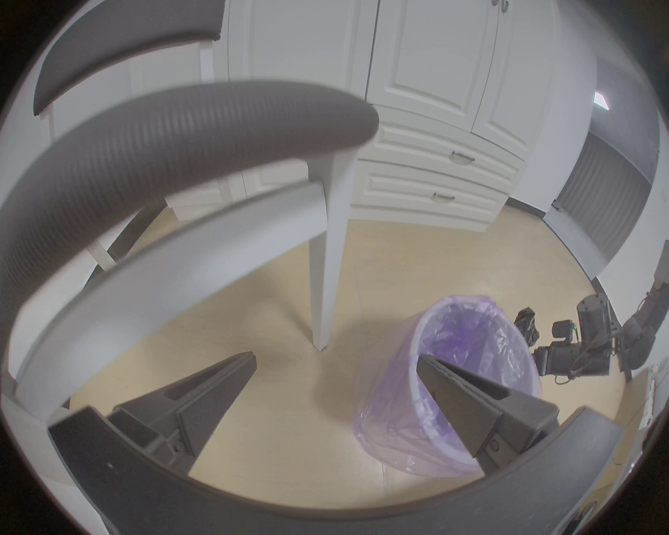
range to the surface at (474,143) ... 47.3 centimetres
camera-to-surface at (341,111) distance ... 6.3 centimetres
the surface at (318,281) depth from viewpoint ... 20.0 centimetres
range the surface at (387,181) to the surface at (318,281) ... 58.1 centimetres
